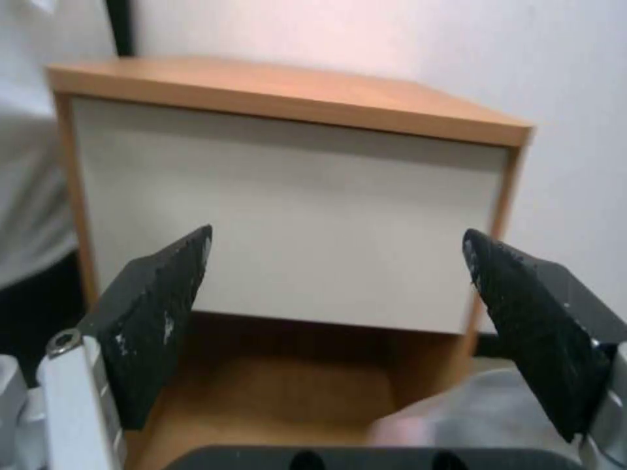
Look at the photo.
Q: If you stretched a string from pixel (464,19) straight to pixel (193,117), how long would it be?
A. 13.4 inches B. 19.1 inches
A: B.
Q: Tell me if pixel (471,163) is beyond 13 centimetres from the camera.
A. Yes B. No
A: A.
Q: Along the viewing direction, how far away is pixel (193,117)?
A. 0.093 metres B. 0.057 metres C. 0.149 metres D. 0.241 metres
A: D.
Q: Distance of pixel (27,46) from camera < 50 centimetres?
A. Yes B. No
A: A.
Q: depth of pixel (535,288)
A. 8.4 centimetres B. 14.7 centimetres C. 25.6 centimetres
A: A.
